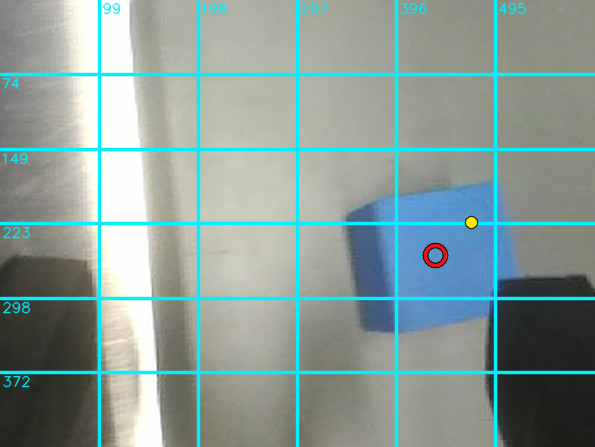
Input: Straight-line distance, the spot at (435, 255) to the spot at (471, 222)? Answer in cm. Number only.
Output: 1.4
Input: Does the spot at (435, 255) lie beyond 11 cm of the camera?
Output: Yes
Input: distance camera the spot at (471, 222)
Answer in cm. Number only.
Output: 23.0
